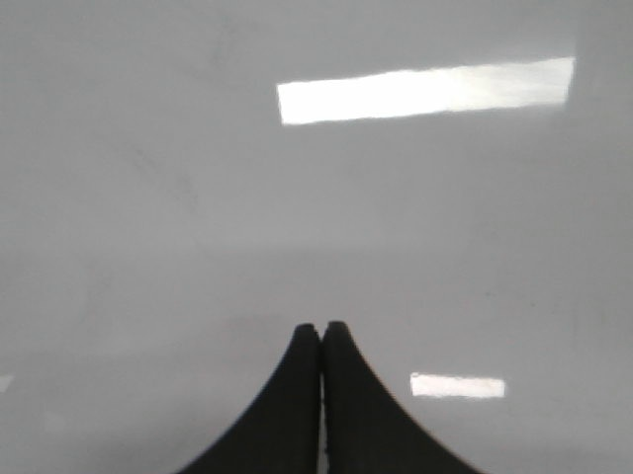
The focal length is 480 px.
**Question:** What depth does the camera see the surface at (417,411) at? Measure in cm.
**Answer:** 15.9 centimetres

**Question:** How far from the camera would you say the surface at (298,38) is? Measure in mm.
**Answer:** 191 millimetres

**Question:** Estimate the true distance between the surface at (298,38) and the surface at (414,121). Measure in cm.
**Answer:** 5.8 centimetres

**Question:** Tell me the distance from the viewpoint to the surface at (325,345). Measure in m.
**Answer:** 0.100 metres

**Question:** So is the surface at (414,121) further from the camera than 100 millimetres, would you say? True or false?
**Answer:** true

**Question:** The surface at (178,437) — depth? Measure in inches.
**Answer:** 6.6 inches

